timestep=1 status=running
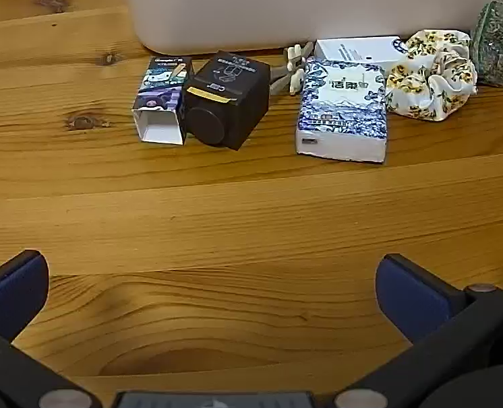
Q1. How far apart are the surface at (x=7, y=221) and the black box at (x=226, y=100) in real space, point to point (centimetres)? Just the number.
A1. 12.6

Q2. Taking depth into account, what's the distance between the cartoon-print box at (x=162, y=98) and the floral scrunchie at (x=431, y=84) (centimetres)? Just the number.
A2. 15.5

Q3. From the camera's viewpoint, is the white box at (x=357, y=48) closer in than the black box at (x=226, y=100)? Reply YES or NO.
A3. NO.

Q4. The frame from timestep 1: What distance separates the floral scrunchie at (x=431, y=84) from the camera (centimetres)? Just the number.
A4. 27.6

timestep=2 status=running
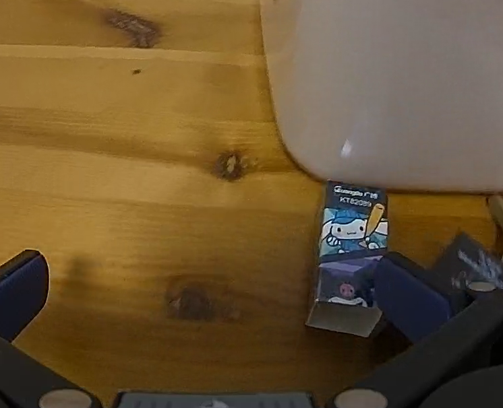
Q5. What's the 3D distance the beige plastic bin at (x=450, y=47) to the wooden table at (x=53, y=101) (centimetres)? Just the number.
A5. 17.9

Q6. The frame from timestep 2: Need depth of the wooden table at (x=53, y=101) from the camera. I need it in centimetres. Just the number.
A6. 22.5

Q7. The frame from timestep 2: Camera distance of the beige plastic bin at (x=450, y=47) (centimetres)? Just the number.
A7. 13.2

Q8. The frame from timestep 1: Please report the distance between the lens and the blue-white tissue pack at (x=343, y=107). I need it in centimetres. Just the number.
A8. 25.5

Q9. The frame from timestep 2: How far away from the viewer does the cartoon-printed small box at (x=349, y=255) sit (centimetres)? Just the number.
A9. 16.4

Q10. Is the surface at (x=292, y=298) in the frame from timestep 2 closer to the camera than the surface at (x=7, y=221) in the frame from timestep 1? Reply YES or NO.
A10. YES.

